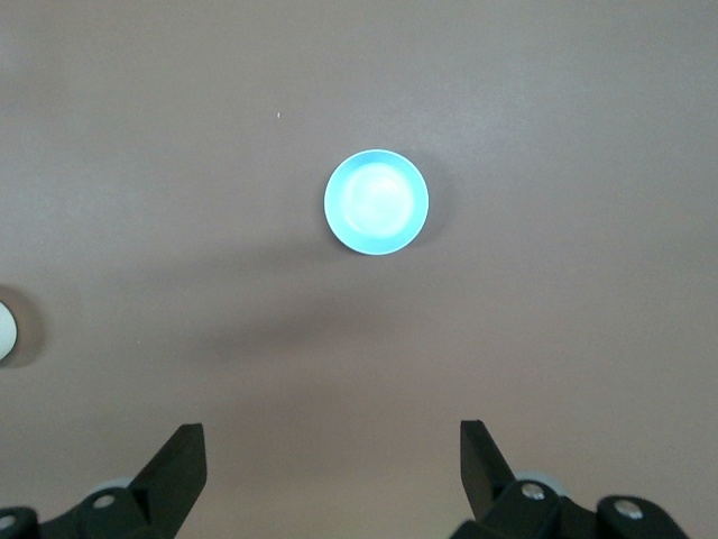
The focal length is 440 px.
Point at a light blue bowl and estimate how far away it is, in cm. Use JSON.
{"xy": [377, 195], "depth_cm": 53.8}
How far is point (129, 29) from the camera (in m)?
0.516
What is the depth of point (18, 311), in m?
0.595
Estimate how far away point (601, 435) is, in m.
0.590
